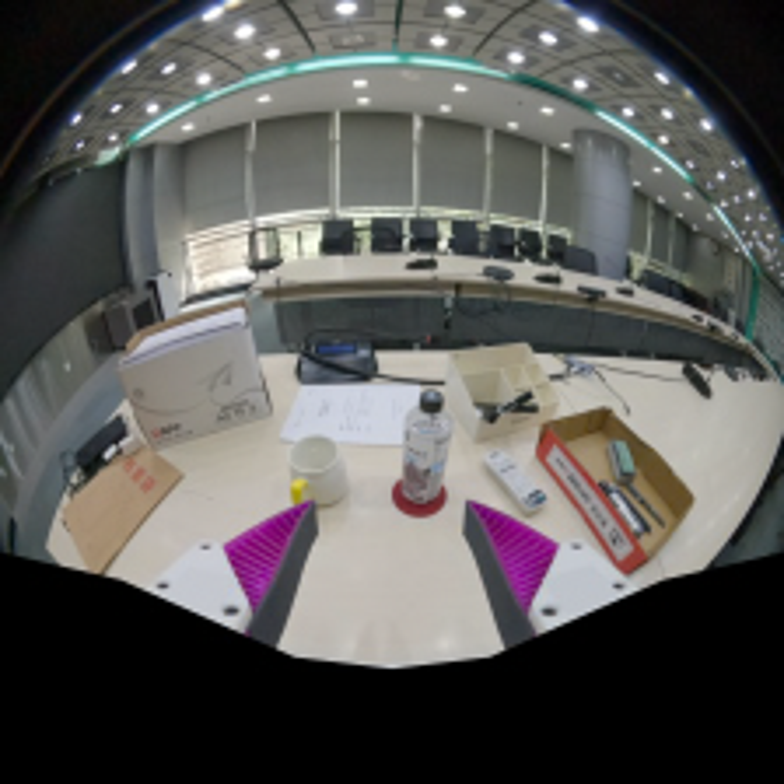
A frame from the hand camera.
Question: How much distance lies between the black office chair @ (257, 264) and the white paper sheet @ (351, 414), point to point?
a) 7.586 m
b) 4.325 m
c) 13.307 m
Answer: b

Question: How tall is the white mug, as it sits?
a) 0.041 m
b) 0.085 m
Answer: b

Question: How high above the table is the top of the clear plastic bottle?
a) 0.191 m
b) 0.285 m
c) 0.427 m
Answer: a

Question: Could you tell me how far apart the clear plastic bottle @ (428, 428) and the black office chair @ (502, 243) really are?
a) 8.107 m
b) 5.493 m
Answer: b

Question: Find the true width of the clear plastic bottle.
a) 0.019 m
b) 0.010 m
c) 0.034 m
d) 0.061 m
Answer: d

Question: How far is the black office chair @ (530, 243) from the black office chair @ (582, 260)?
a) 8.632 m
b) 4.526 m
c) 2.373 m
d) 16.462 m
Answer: c

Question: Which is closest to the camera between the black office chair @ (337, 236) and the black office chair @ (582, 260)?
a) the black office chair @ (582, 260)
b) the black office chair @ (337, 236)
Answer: a

